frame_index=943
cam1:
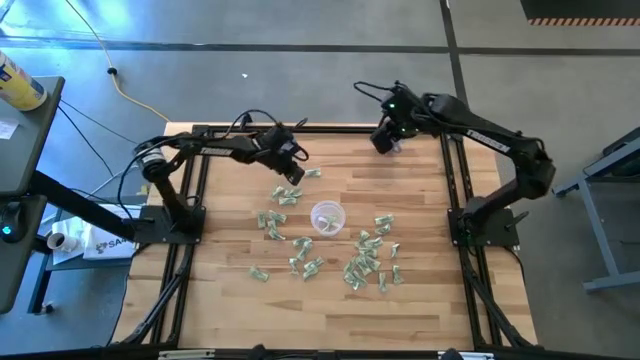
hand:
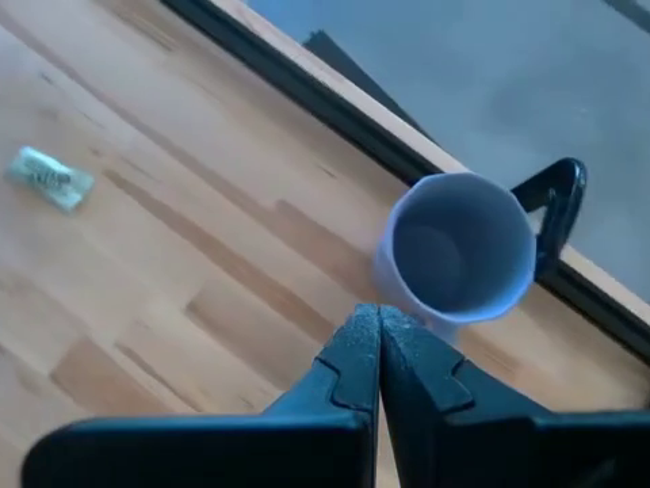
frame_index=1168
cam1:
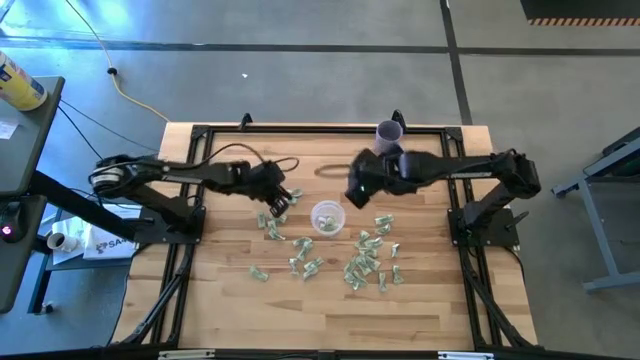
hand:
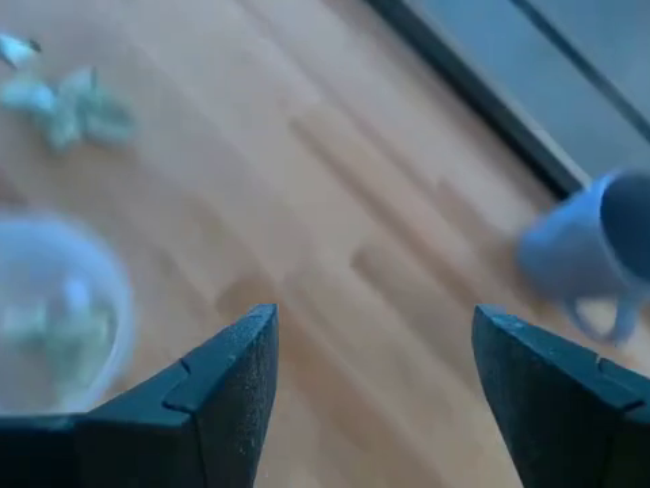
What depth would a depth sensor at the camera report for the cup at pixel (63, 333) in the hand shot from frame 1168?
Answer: 28.1 centimeters.
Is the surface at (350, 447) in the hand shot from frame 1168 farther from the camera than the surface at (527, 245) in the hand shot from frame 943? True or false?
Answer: True.
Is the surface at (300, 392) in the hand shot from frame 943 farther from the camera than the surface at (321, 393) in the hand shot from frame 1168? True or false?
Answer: False.
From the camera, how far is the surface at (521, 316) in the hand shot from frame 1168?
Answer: 35.3 centimeters.
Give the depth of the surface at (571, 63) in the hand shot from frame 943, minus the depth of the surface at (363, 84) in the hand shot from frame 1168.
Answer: 94.1 centimeters.
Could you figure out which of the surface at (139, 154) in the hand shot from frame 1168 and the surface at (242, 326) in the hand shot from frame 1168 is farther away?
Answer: The surface at (139, 154) in the hand shot from frame 1168.
